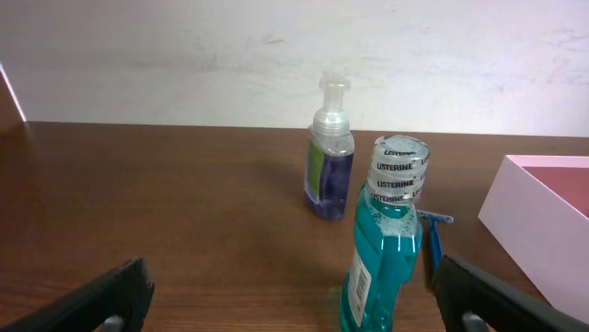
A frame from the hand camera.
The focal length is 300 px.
the point at (167, 41) depth from viewpoint: 551mm
the point at (259, 96) depth from viewpoint: 601mm
the point at (224, 303) depth from viewpoint: 274mm
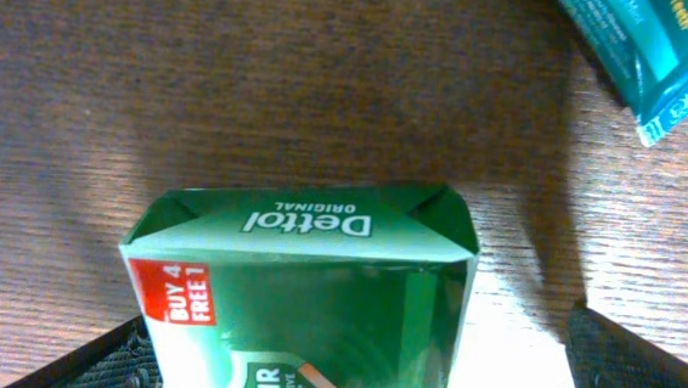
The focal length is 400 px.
the point at (416, 280) depth from viewpoint: 59mm
the point at (605, 152) depth from viewpoint: 76mm
the point at (327, 224) depth from viewpoint: 65mm
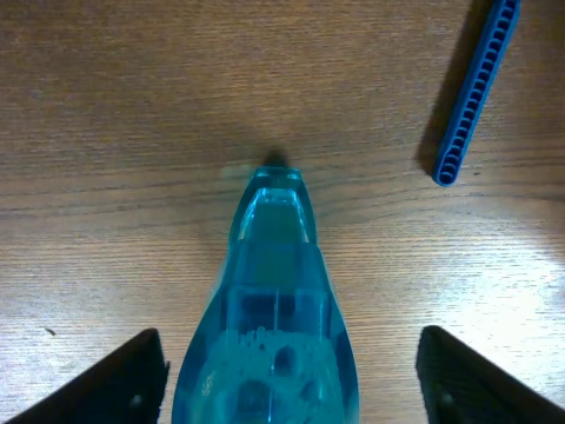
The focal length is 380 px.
the point at (418, 21) depth from viewpoint: 172mm
the point at (126, 75) depth from viewpoint: 179mm
the point at (372, 302) depth from viewpoint: 214mm
